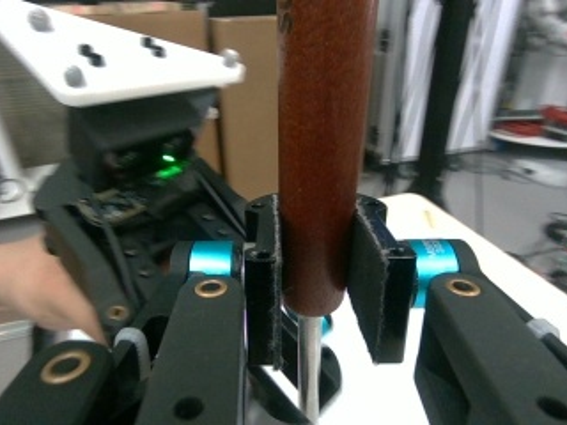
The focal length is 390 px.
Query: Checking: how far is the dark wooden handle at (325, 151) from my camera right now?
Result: It's about 8.0 cm away.
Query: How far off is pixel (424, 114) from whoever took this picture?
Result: That's 139.2 cm.
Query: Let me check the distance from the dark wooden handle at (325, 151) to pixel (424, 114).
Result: Estimated: 144.4 cm.
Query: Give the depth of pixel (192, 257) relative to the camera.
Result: The depth is 7.7 cm.
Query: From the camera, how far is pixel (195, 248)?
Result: 8.0 cm.
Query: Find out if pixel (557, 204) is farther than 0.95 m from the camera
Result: yes
